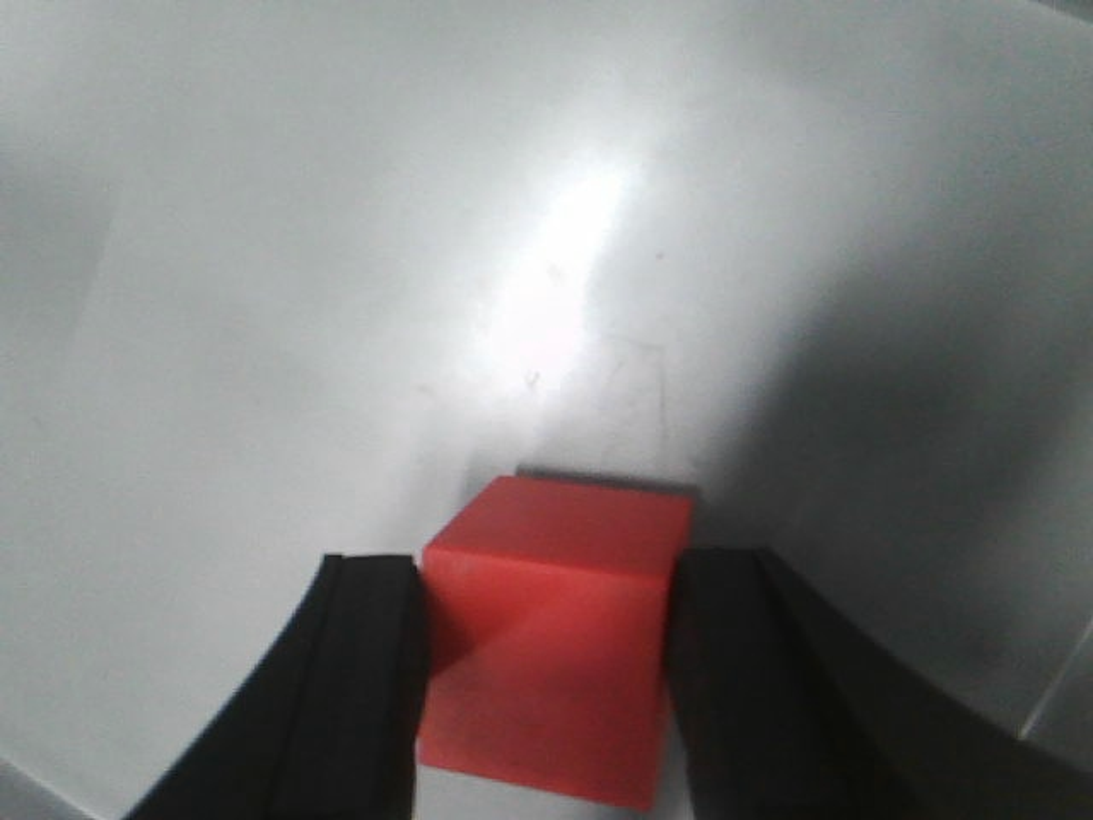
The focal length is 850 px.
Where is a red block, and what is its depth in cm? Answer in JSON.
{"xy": [549, 576], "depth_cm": 11.1}
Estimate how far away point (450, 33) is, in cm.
16.0
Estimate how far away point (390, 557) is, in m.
0.11
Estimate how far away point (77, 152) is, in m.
0.19
